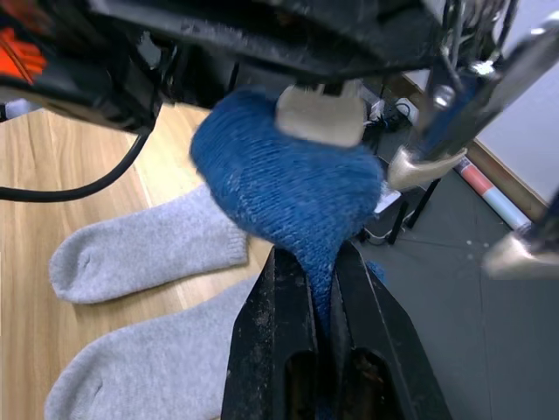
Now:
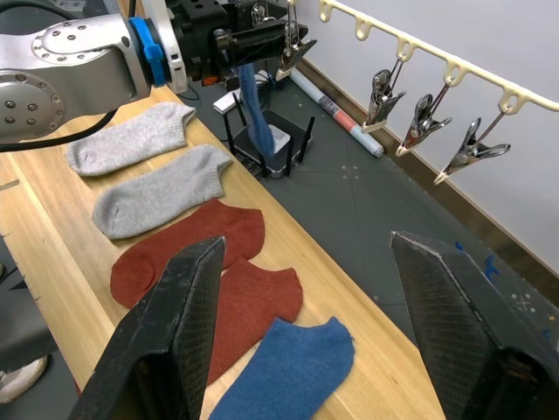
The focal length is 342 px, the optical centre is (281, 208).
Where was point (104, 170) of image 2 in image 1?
[101, 296]
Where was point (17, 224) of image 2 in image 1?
out of view
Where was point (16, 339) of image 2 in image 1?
out of view
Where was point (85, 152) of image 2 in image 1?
[87, 254]
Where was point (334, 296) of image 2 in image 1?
out of view
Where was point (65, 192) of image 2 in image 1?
[42, 321]
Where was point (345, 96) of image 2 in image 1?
[480, 147]
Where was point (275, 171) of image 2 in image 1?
[376, 237]
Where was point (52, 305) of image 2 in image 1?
out of view
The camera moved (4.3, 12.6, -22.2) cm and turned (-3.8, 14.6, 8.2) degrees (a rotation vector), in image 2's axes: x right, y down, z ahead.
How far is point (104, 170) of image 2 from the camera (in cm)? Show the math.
Match in image 1: (101, 296)
Lens distortion: small
Corrected for the turn = (101, 296) rotated by (3.8, -14.6, -8.2) degrees = (-8, 322)
Shift in y = 322 - 170 = 152 px
Pixels from centre = 322 - 208 = 114 px
Depth = (focal length * move down - pixels from centre * move ahead) / shift = (342 * 12.6 - 114 * (-22.2)) / 152 = (4309.2 - (-2530.8)) / 152 = 6840 / 152 = 45.0 cm
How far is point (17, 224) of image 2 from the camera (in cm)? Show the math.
Match in image 1: out of view, so can't triangulate
Depth by eye ~ 41.3 cm
